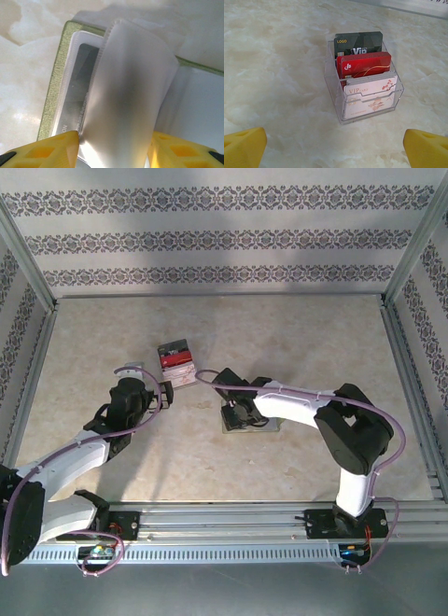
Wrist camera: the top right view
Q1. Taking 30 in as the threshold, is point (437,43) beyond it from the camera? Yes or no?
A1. no

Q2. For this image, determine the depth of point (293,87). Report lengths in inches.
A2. 9.2 in

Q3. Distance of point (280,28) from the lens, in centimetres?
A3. 30.4 cm

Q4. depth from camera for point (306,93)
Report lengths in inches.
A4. 9.1 in

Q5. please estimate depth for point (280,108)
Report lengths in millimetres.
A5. 210 mm

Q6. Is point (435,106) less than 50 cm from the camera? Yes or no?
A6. yes

